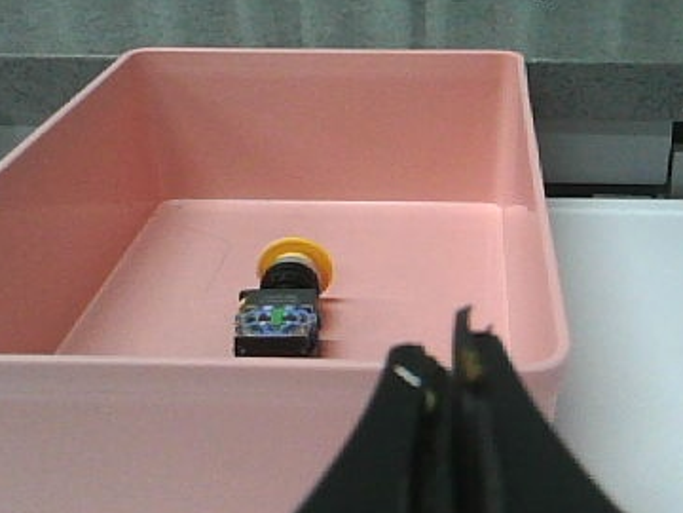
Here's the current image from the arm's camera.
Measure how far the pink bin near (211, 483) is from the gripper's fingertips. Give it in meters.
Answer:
Around 0.213 meters
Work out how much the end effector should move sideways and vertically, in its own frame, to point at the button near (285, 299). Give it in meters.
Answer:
Left by 0.073 meters and down by 0.145 meters
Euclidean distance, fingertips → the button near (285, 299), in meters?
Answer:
Around 0.330 meters
